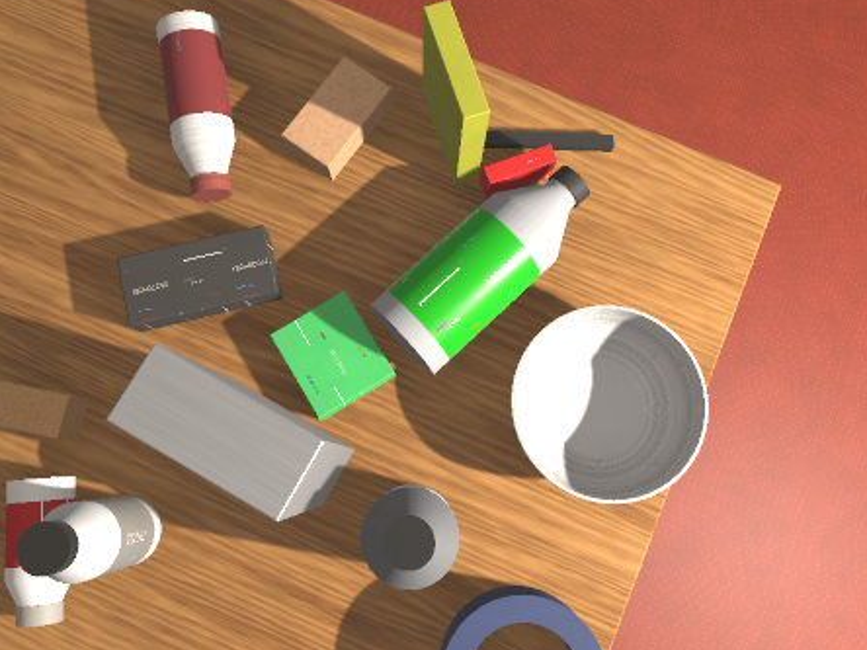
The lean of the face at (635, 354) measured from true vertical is 44 deg.
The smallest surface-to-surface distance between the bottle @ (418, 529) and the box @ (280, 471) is 3 cm.
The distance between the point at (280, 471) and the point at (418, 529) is 10 cm.
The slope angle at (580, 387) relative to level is 0 deg.
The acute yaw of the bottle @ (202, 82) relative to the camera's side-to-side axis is 79 deg.
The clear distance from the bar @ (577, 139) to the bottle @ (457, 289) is 3 cm.
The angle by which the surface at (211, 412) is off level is 0 deg.
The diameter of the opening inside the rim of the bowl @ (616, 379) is 13 cm.
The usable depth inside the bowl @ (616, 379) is 5 cm.
